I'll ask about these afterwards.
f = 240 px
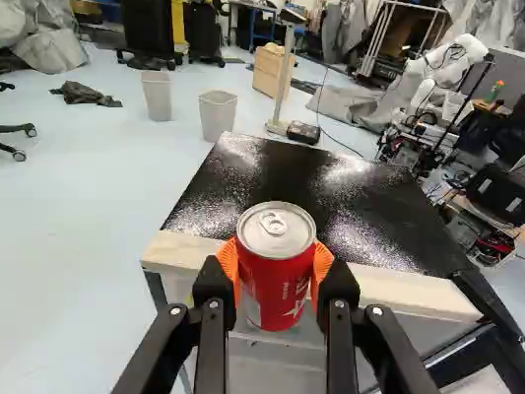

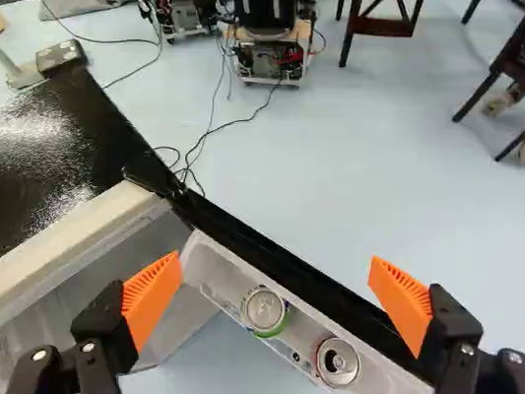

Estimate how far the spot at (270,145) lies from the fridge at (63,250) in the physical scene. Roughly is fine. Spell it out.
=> one hundred twenty-four centimetres
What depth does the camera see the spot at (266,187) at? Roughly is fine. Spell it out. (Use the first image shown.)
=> forty-five centimetres
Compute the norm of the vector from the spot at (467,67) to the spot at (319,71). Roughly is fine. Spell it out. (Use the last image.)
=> one hundred eight centimetres
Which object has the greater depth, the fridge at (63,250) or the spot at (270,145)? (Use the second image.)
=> the spot at (270,145)
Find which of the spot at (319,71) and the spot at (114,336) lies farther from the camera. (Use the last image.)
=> the spot at (319,71)
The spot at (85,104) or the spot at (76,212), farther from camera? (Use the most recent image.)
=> the spot at (85,104)
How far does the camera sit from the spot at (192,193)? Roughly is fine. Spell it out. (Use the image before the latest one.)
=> forty-one centimetres
